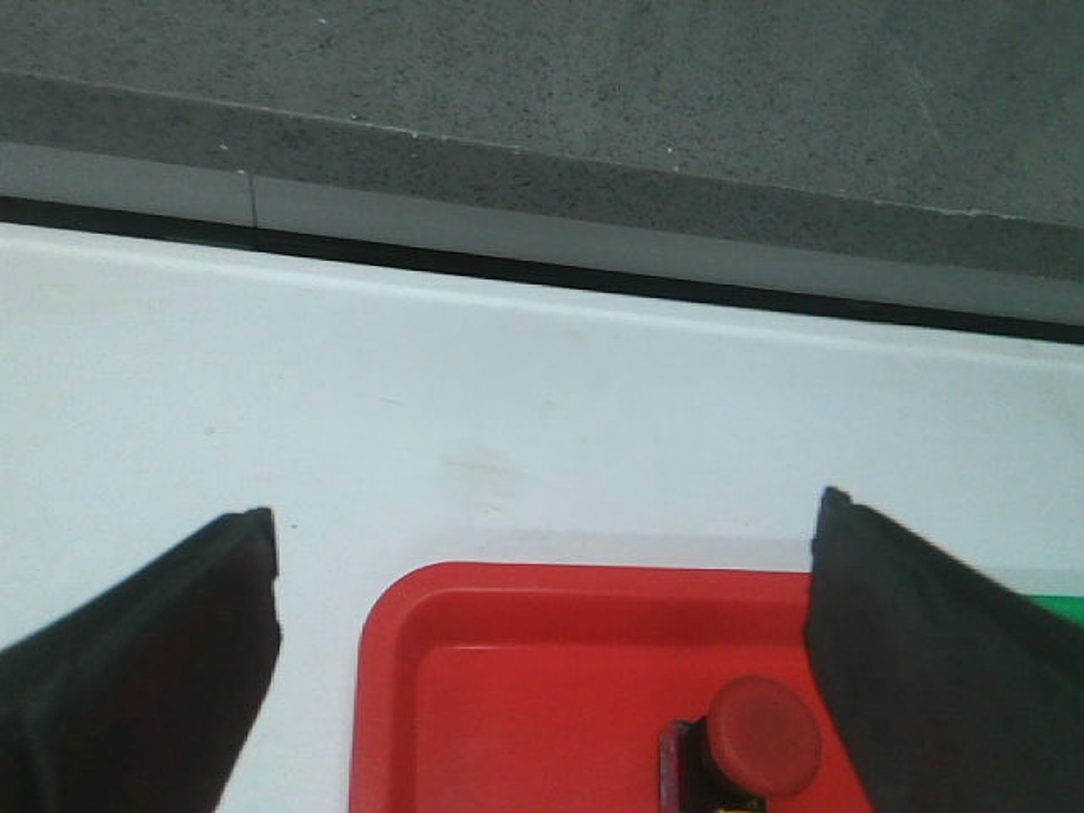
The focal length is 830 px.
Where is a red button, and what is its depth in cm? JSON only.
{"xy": [763, 729], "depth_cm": 27.4}
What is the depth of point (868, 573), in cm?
9.6
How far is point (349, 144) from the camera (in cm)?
40.1
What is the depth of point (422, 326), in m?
0.453
